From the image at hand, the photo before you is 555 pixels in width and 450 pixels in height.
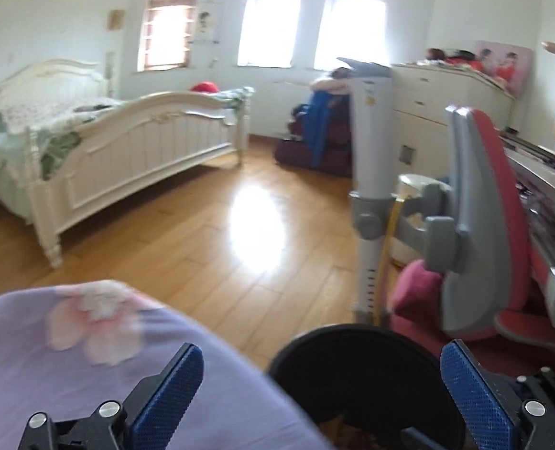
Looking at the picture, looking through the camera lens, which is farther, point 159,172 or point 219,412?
point 159,172

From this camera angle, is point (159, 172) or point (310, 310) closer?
point (310, 310)

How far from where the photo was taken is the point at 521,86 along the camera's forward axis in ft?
4.678

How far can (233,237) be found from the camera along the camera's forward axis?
1.473m

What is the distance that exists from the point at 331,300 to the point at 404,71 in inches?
71.14

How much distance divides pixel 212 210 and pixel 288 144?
1133mm

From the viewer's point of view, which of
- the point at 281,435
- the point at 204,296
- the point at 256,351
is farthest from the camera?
the point at 204,296

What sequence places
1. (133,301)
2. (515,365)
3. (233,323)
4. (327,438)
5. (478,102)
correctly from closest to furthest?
(133,301) → (515,365) → (327,438) → (233,323) → (478,102)

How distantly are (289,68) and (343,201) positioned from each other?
1912mm

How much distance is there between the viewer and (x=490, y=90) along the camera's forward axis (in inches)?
56.11

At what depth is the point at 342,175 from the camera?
2450mm

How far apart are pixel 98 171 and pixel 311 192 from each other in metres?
1.406

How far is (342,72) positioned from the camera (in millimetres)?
2100

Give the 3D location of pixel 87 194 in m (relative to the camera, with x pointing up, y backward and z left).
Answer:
(0.190, -1.301, 0.986)

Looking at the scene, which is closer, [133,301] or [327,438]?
[133,301]

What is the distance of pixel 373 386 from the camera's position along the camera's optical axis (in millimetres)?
420

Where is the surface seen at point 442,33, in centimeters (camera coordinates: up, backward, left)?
(186.1, -199.4, -139.8)

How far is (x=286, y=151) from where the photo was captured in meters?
2.577

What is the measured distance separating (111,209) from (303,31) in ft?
8.659

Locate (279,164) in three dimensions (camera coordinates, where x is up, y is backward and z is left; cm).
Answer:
(54.9, -264.1, -0.9)

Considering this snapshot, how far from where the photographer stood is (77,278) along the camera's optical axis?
1.105m

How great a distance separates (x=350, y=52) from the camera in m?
2.652

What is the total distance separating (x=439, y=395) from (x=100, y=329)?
0.435 meters
